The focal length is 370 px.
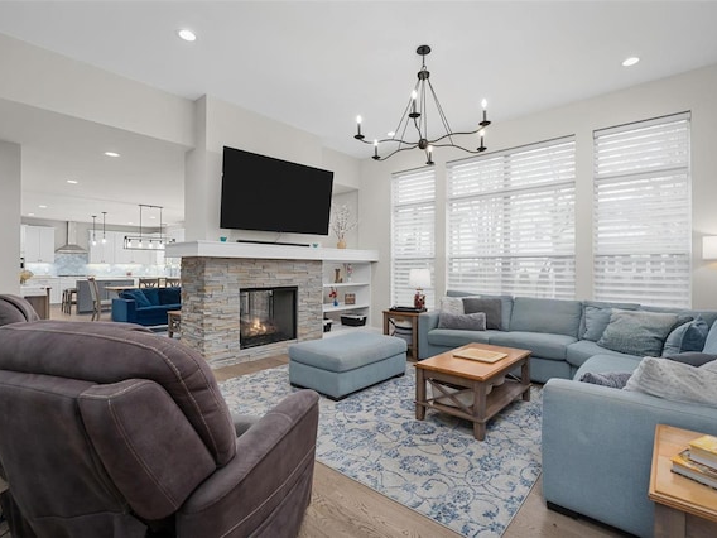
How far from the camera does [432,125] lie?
5.02 meters

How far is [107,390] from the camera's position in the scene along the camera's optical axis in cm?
85

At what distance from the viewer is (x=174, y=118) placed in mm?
4282

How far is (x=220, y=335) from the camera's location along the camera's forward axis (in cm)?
437

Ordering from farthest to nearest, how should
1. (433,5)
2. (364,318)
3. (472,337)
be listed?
(364,318), (472,337), (433,5)

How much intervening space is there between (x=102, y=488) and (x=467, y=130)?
531 centimetres

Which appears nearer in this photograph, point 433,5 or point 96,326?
point 96,326

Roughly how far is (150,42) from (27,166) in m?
3.82

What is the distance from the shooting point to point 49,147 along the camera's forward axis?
15.1 ft

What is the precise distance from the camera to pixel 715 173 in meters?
3.47

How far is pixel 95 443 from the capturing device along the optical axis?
2.77 feet

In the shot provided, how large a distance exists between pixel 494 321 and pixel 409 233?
2145mm

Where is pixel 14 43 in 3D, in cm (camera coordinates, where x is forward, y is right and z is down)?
(324, -294, -193)

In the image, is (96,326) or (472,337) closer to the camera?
(96,326)

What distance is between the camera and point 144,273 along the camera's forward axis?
12689mm

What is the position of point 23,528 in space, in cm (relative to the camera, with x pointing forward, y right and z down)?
(145, -128, 100)

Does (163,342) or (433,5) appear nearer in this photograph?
(163,342)

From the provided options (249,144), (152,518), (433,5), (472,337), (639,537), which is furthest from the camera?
(249,144)

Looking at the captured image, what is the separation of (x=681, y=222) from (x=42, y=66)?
6287 mm

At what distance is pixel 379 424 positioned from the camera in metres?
2.73

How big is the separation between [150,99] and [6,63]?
114 cm

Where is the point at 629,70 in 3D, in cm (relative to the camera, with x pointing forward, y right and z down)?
(358, 268, -197)

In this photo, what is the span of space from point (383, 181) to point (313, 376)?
151 inches
